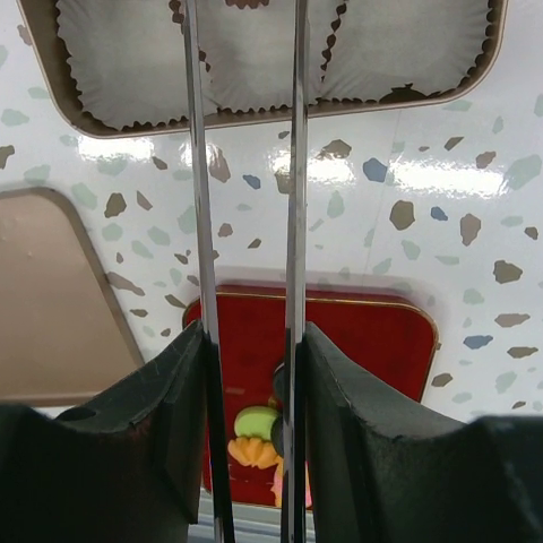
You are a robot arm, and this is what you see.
If this photo were cropped to just its left half, would most of the red tray @ <381, 333> survive the crop? No
Dragging the red tray @ <381, 333> to the right in the image: away from the centre or toward the centre? Away from the centre
